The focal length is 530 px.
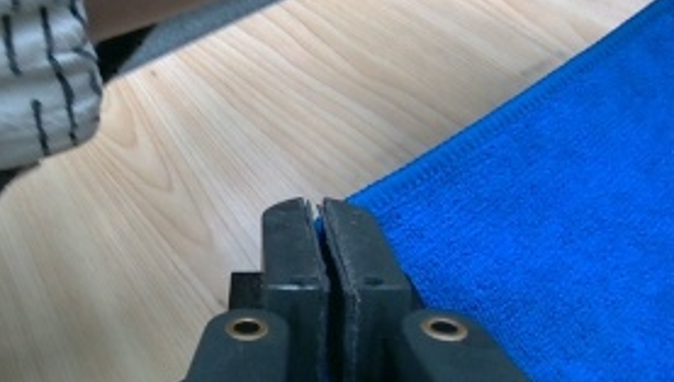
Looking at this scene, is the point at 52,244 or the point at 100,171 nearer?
the point at 52,244

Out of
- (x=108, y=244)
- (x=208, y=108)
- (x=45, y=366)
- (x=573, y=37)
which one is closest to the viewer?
(x=45, y=366)

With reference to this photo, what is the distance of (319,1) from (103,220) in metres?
0.200

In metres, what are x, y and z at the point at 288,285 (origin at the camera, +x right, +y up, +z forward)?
(-0.007, -0.014, 0.076)

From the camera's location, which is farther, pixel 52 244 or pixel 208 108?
pixel 208 108

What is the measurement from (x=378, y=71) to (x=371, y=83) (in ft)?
0.037

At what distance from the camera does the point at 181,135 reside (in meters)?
0.265

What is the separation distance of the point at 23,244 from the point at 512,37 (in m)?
0.274

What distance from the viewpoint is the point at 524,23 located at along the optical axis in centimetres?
31.7

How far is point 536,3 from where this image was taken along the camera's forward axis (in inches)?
12.98

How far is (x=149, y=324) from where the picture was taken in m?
0.196

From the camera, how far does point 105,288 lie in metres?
0.206

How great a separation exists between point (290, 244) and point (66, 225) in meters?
0.182

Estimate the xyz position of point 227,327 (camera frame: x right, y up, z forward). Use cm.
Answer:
(-1.5, -1.8, 6.9)

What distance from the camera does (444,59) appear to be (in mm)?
298

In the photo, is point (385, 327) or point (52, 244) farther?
point (52, 244)

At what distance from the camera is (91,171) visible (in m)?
0.250

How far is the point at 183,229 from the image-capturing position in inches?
8.87

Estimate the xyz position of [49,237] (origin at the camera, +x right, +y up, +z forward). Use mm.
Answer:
(-130, -21, 224)

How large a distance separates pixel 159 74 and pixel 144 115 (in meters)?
0.036

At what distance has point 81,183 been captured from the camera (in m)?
0.245

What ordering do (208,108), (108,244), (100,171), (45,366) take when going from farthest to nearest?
(208,108), (100,171), (108,244), (45,366)

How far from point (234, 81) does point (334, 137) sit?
0.073 m
